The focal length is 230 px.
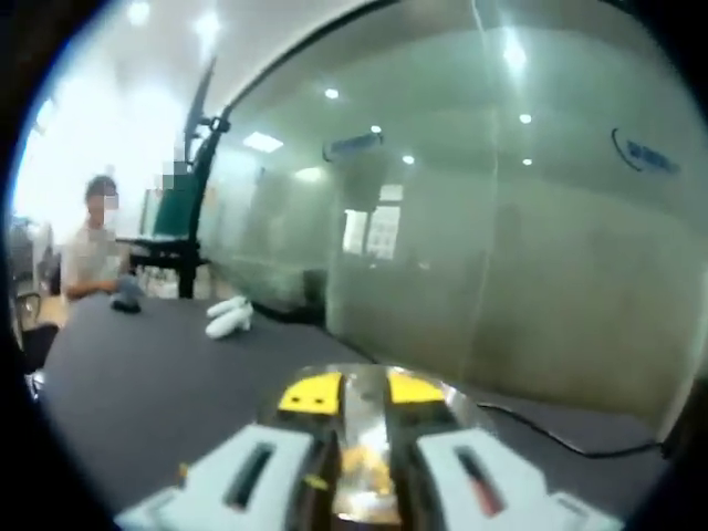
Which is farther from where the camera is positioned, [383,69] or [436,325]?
[383,69]

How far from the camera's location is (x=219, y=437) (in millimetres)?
168

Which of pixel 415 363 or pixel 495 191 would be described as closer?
pixel 495 191

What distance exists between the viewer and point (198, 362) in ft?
0.97

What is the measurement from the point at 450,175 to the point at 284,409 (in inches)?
19.95

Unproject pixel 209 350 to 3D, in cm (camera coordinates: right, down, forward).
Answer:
(-29.5, 15.5, 34.8)

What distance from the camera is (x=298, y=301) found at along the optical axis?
2.497ft

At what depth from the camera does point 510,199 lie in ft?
1.23

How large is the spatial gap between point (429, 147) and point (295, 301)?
62.6cm

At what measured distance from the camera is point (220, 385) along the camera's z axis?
0.26 meters

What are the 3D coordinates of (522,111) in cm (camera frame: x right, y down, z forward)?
(34.4, -34.5, 33.3)

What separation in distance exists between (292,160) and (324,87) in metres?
0.36

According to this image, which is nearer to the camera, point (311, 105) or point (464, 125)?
point (464, 125)

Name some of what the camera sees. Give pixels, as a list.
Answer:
- black cable (555,438)
- person (100,249)

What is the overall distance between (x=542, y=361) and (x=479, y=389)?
0.14m

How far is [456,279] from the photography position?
0.45 m

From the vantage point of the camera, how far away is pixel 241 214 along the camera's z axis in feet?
3.65

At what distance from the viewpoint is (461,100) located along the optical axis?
16.56 inches
